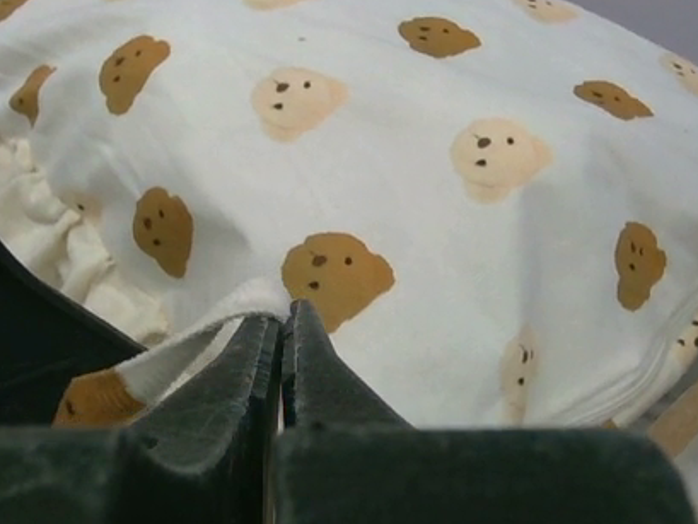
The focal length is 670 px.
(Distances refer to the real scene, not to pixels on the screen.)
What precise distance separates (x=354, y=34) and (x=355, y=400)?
0.24 meters

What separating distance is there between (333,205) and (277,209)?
0.068ft

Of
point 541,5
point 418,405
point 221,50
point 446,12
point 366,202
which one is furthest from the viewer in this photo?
point 541,5

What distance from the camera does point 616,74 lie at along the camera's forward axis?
32.2cm

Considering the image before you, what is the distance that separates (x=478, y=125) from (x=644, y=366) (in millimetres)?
118

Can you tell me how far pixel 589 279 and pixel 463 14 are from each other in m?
0.15

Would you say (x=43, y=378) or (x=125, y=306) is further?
(x=125, y=306)

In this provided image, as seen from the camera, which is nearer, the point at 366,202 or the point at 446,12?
the point at 366,202

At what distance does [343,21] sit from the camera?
305 mm

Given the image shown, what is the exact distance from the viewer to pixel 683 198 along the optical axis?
0.29 m

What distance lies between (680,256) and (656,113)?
66 mm

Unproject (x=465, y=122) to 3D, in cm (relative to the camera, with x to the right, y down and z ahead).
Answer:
(4.6, -5.6, 26.7)

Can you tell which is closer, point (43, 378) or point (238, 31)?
point (43, 378)

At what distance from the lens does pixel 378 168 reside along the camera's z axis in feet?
0.84

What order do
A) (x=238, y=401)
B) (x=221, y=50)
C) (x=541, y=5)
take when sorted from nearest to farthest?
(x=238, y=401), (x=221, y=50), (x=541, y=5)

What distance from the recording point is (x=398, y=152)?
0.26 meters

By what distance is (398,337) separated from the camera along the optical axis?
0.23 metres

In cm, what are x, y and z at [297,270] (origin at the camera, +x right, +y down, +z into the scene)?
(-1.8, 0.3, 23.2)

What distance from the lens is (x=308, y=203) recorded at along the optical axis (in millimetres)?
246

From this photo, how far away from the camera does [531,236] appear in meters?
0.25

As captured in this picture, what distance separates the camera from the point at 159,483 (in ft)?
0.14

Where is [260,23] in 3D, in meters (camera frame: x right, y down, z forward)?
(-0.041, -0.109, 0.299)

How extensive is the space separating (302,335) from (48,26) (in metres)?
0.30
